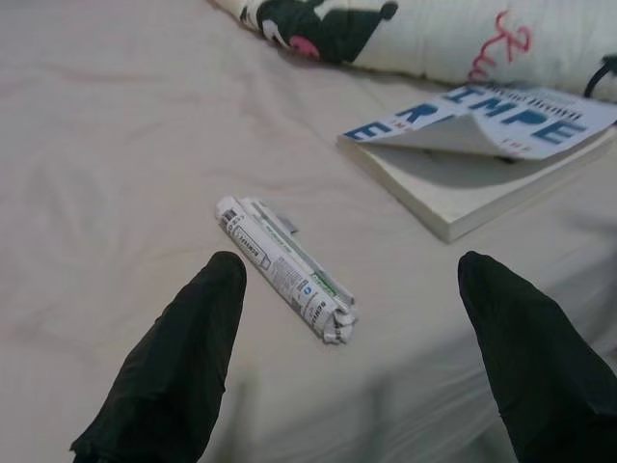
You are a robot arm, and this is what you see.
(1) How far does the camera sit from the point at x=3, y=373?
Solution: That's 24.3cm.
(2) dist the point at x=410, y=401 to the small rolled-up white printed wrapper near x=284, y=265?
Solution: About 12.2cm.
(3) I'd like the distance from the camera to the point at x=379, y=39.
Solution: Approximately 41.4cm.
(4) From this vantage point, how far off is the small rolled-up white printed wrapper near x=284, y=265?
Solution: The depth is 27.3cm.
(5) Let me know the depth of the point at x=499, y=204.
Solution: Close to 30.0cm.
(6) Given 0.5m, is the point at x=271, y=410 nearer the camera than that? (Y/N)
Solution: Y.
